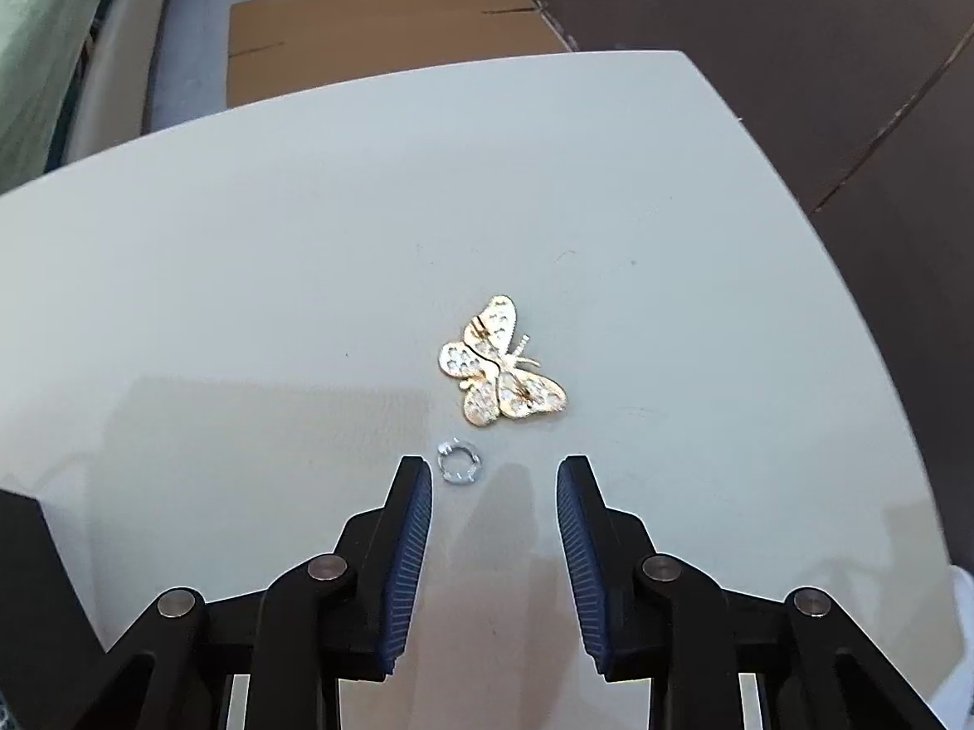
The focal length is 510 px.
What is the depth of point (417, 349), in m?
0.16
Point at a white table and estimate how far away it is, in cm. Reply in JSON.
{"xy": [236, 302], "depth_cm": 16.1}
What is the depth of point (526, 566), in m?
0.14
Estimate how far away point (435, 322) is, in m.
0.17
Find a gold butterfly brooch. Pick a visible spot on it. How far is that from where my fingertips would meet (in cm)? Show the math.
Where the fingertips would meet: at (489, 470), depth ~ 13.1 cm
Gold butterfly brooch: at (501, 372), depth ~ 16.1 cm
Ahead = object depth - fingertip depth = 16.1 - 13.1 = 3.0 cm
Right of the fingertips ~ 0.4 cm
Down from the fingertips ~ -2.4 cm
Straight-line distance = sqrt(ahead**2 + right**2 + down**2) = sqrt(3.0**2 + 0.4**2 + (-2.4)**2) = 3.9 cm
